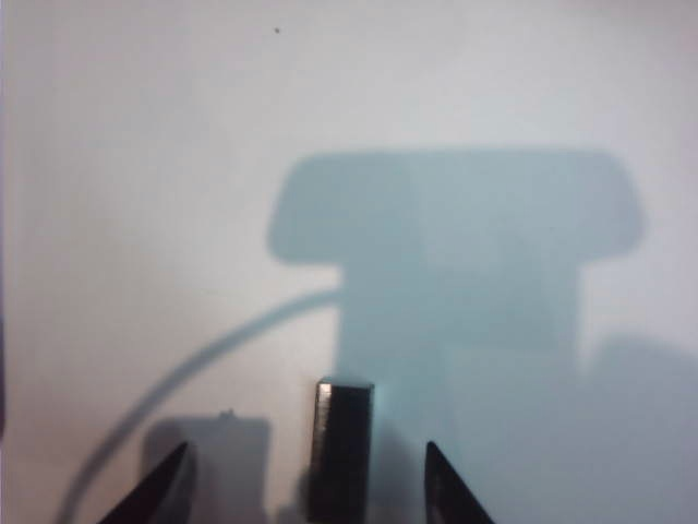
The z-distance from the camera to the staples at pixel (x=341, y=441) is 10.9 cm.
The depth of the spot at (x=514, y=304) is 11.2 cm.
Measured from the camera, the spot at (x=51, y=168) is 12.5 cm away.
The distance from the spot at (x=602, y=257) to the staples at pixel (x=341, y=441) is 7.1 cm.
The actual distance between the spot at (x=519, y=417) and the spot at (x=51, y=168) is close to 12.7 cm.
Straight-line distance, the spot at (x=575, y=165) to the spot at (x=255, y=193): 7.4 cm.
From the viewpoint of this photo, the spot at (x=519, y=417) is 11.1 cm away.
